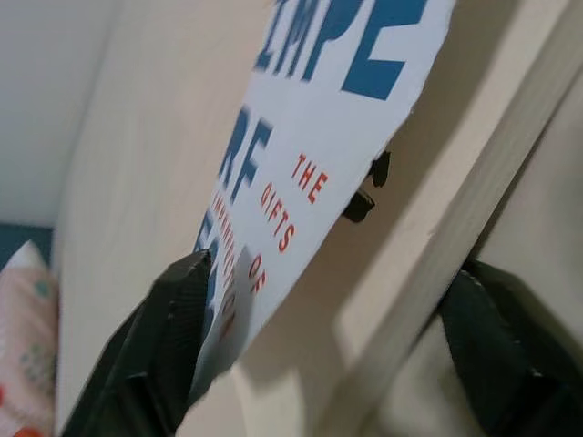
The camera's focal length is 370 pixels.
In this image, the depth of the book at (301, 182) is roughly 9.1 centimeters.
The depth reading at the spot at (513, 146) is 7.8 centimeters.
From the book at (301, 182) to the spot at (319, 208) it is 1.4 centimeters.
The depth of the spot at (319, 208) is 7.9 centimeters.
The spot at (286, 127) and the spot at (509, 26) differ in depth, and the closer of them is the spot at (509, 26).
